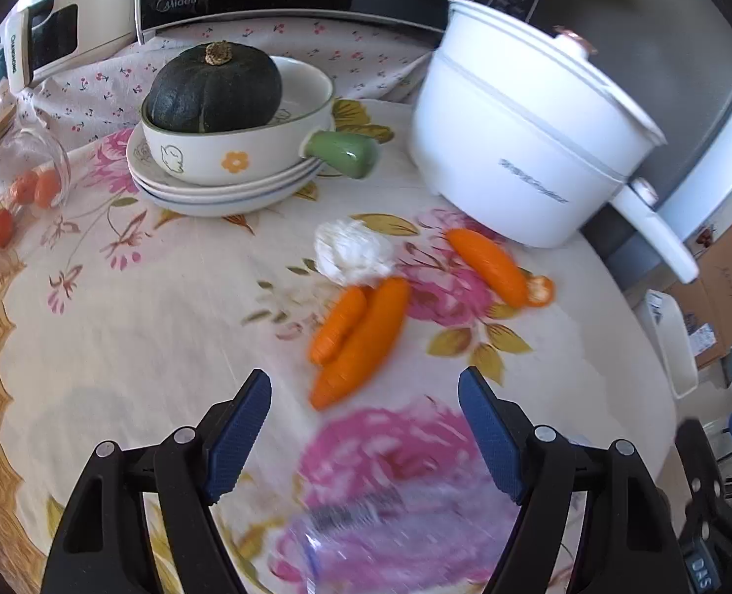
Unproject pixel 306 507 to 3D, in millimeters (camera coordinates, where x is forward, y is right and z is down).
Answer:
(132, -32, 113)

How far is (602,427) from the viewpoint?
0.620 feet

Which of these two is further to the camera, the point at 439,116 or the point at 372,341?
the point at 439,116

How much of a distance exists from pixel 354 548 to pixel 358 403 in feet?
0.28

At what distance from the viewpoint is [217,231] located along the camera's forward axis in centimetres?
20.2

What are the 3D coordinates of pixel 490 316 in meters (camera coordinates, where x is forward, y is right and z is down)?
(0.219, 0.095, 0.015)

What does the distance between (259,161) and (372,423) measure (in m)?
0.17

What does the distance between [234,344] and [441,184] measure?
212 mm

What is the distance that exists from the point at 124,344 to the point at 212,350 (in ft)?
0.21

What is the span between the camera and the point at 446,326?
0.21 m

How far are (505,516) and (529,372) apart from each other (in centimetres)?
10.9

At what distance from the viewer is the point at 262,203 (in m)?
0.20

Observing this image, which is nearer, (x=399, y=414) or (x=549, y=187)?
(x=399, y=414)

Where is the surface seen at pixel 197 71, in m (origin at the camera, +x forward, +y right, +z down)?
(0.133, -0.109, -0.145)

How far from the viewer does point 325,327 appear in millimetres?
166

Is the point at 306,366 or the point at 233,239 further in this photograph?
the point at 233,239

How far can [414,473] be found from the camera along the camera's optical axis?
15.2 cm

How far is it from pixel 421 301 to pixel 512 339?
0.08 meters

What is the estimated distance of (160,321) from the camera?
0.16 m

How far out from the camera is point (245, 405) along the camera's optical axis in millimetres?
88

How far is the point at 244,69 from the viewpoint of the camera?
148 millimetres
